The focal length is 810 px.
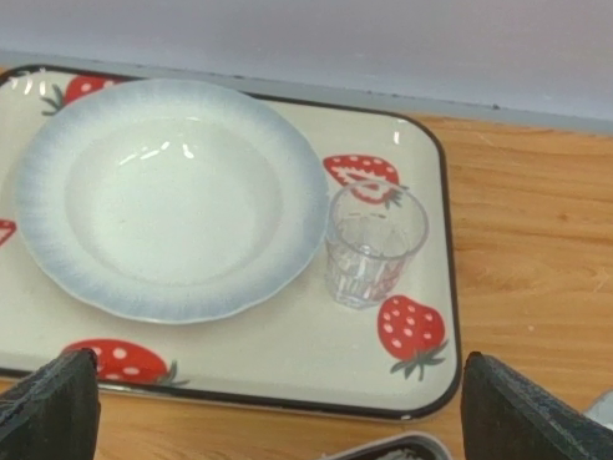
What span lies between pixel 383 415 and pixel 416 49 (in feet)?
1.042

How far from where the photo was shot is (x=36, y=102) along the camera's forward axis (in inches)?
24.20

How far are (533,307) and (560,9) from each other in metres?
0.238

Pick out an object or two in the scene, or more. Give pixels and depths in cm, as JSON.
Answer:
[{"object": "strawberry-print tray", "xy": [279, 360], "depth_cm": 52.1}]

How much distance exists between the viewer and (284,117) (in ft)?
1.955

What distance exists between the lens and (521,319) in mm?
576

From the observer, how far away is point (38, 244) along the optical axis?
0.500m

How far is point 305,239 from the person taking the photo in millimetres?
540

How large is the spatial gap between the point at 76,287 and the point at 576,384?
0.337 m

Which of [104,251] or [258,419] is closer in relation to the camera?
[258,419]

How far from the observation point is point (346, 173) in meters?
0.628

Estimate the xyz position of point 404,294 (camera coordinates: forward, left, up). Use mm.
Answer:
(567, -67, -46)

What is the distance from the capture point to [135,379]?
0.496 meters

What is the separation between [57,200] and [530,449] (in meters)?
0.470

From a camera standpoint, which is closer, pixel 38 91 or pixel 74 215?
pixel 74 215

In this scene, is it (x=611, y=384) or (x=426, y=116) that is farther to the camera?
(x=426, y=116)

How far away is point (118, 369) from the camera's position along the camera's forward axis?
49.8 centimetres

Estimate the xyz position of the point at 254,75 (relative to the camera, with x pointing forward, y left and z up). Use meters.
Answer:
(0.695, 0.045, 0.130)
